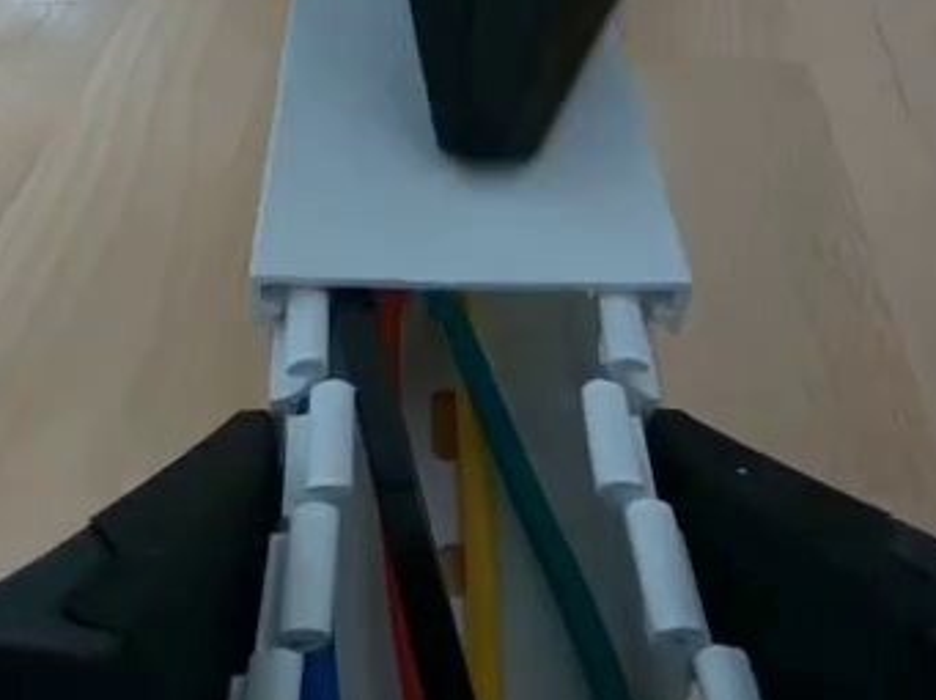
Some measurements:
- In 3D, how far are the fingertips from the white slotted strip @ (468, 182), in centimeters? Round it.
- 3 cm
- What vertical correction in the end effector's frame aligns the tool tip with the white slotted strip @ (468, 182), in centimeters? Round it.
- up: 3 cm
